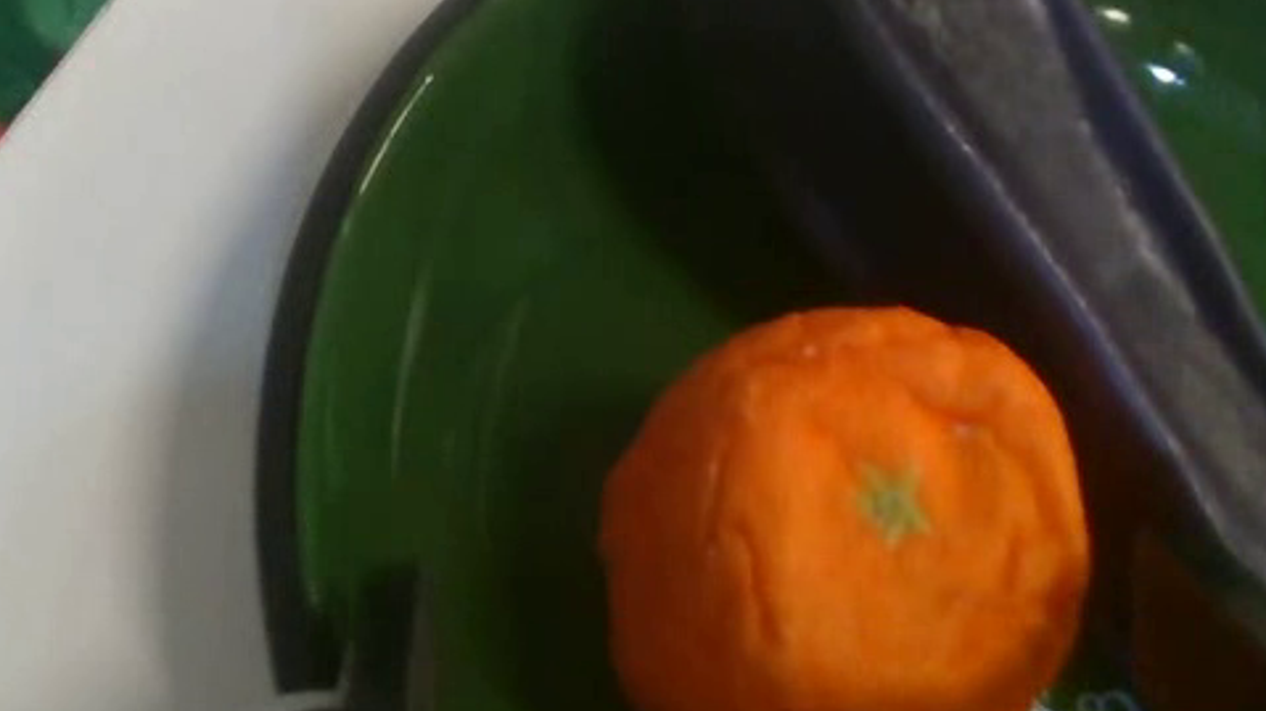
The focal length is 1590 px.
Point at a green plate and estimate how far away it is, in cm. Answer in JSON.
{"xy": [524, 241], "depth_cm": 24.3}
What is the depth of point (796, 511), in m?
0.188
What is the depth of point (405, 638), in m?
0.151
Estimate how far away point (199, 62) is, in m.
0.258
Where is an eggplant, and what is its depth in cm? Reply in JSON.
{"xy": [913, 77], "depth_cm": 21.7}
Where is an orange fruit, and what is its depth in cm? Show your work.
Position in the image: (841, 527)
Edges: (606, 562), (1087, 542)
Span in the image = √((1087 - 606)² + (562 - 542)²) = 481 px
Actual span ≈ 6.0 cm
Distance from the camera = focal length × actual span / span in the image = 1590 × 6.0 / 481 = 19.8 cm
